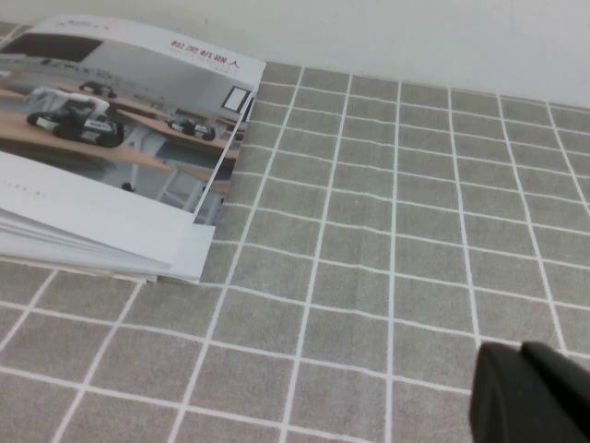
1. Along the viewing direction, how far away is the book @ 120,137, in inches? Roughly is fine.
16 inches
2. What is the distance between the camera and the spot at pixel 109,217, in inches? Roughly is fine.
14 inches
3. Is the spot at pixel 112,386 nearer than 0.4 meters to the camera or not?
Yes
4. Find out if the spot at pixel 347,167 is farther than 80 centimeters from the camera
No
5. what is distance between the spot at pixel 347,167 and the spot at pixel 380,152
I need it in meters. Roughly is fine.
0.04 meters
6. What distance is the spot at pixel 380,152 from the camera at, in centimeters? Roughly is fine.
48 centimeters
